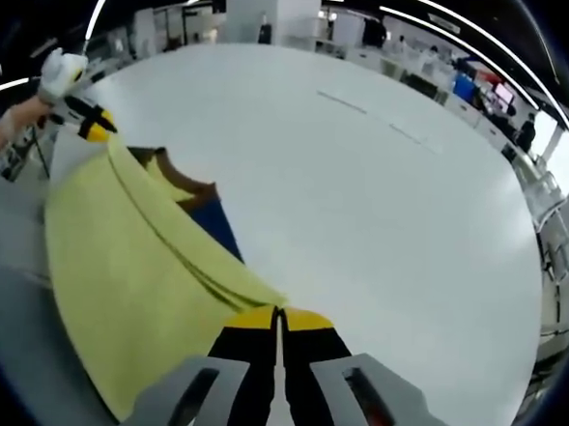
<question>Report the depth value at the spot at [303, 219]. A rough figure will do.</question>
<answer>19 cm</answer>
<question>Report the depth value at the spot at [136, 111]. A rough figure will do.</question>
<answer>33 cm</answer>
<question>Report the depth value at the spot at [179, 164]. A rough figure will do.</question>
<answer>23 cm</answer>
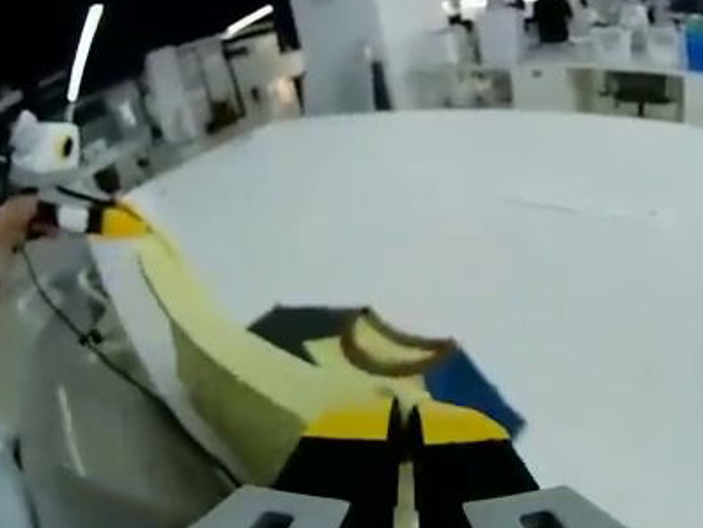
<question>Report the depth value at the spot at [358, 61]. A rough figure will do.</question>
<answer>281 cm</answer>
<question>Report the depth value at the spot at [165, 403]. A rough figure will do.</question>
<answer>40 cm</answer>
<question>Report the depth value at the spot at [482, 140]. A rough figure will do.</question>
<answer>87 cm</answer>
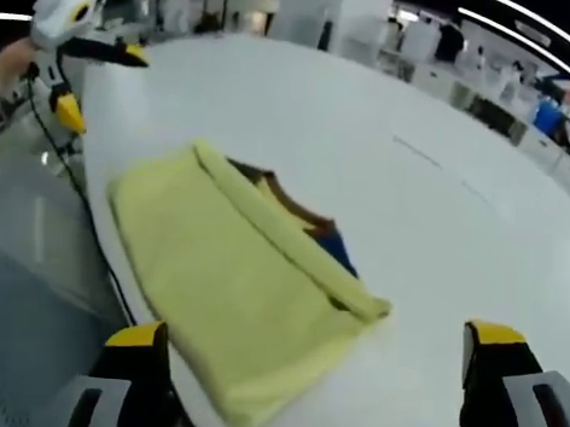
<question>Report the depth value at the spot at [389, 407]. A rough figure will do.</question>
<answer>16 cm</answer>
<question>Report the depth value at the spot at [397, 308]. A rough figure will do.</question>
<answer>24 cm</answer>
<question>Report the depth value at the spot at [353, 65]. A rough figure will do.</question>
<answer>103 cm</answer>
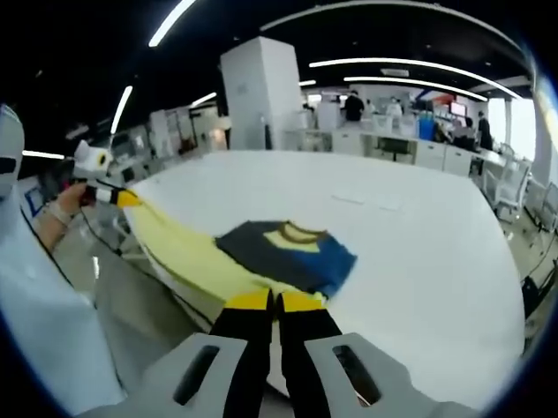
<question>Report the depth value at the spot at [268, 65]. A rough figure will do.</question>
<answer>243 cm</answer>
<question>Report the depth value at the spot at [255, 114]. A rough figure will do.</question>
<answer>288 cm</answer>
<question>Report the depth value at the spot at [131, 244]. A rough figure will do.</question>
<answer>138 cm</answer>
